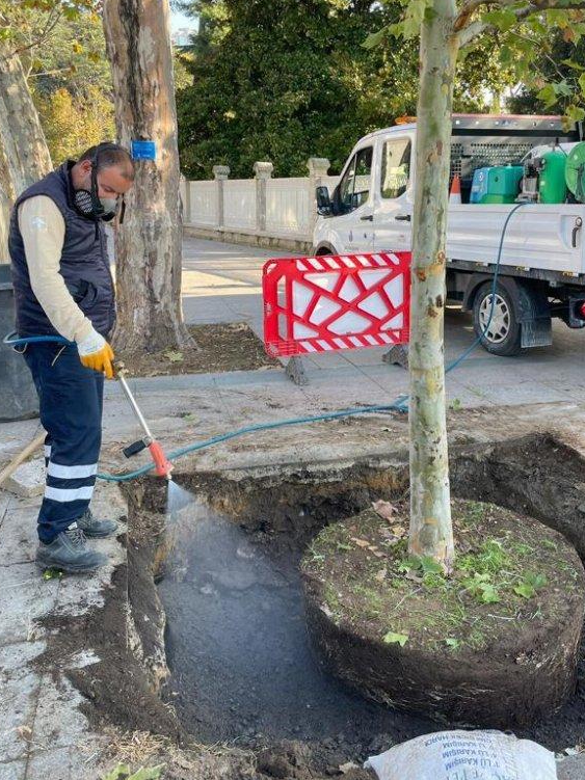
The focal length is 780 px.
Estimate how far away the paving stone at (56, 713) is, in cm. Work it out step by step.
Edge pixels: (50, 676), (50, 751)
Physical size ~ 25.5 cm
Size in pixels = 751 - 676 = 75 px
Depth = focal length * physical size / size in pixels = 780 * 25.5 / 75 = 265.2 cm
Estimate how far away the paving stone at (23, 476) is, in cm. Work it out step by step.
Edge pixels: (5, 480), (45, 480)
Physical size ~ 23.8 cm
Size in pixels = 45 - 5 = 40 px
Depth = focal length * physical size / size in pixels = 780 * 23.8 / 40 = 464.1 cm
